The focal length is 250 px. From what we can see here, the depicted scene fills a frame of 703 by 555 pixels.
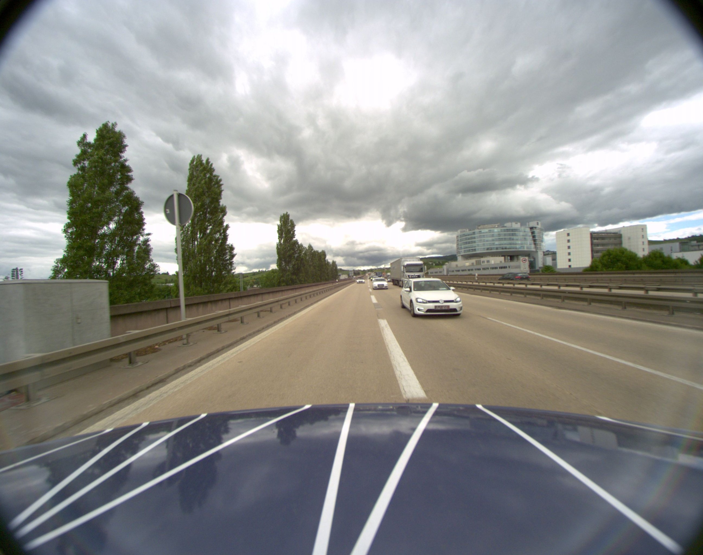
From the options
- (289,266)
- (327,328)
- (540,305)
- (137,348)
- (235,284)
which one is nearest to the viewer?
(137,348)

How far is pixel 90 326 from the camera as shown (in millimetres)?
4120

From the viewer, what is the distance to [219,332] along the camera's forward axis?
7099 millimetres

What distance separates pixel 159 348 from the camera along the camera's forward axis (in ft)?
15.0

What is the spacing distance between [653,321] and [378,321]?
8.48 meters

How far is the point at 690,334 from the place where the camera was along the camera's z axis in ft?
20.6

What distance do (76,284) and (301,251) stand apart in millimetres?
41909

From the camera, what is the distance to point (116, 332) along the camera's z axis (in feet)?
16.8

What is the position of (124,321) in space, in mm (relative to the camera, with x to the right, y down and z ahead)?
(-4806, 876, 5203)

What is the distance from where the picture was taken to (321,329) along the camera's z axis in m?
8.08

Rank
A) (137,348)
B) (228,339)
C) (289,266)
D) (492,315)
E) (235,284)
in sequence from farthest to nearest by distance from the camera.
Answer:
(289,266) → (235,284) → (492,315) → (228,339) → (137,348)

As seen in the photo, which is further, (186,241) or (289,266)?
(289,266)

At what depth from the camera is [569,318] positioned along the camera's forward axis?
29.6ft

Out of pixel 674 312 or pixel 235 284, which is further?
pixel 235 284

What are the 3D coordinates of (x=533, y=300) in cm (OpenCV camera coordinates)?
(999, 115, 1362)

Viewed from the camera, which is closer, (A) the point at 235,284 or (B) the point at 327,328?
(B) the point at 327,328

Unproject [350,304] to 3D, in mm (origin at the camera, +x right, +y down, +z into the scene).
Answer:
(-187, 1493, 15380)

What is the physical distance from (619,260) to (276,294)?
1742 inches

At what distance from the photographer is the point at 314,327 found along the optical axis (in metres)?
8.52

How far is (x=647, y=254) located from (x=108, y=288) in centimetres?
5934

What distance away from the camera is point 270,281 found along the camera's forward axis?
6157 cm

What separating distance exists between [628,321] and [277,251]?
179ft

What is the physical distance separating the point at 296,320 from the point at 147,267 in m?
14.4
